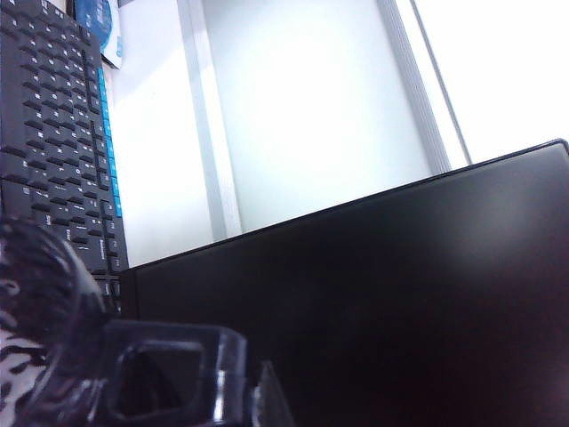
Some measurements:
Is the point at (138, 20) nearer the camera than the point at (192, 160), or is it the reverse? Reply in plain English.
Comparing how far the point at (138, 20) and the point at (192, 160) are from the camera, the nearer is the point at (192, 160).
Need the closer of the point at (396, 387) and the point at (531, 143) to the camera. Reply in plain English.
Measured from the camera, the closer of the point at (396, 387) and the point at (531, 143) is the point at (396, 387).
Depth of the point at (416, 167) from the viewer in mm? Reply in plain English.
Looking through the camera, the point at (416, 167) is about 446 millimetres away.
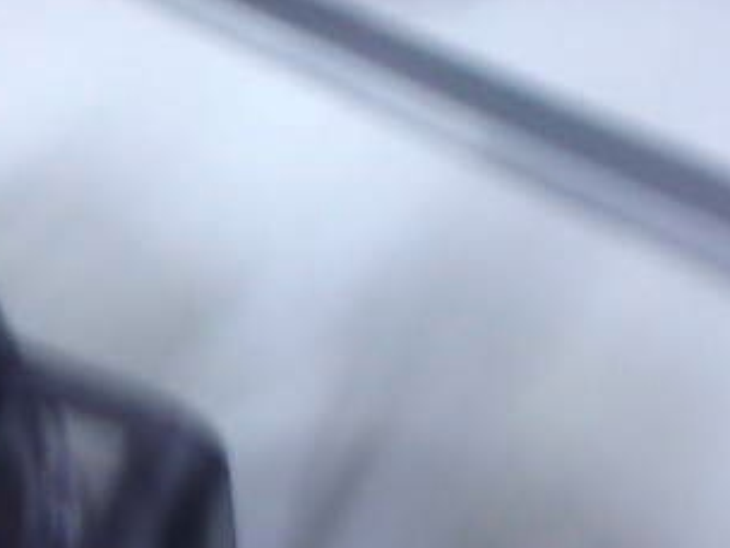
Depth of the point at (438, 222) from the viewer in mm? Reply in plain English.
Looking through the camera, the point at (438, 222) is about 233 millimetres away.
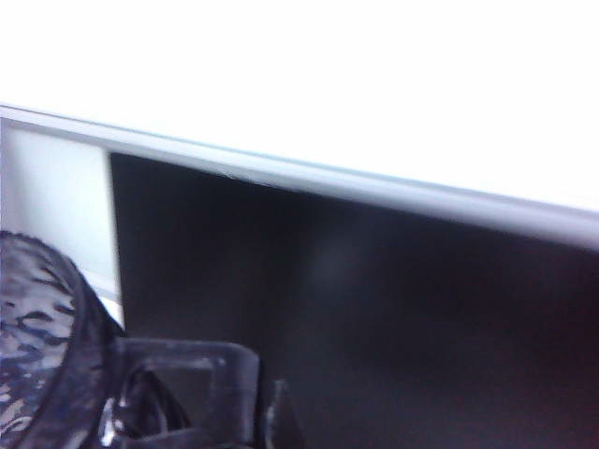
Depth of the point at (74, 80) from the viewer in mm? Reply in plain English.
Looking through the camera, the point at (74, 80) is about 607 millimetres away.
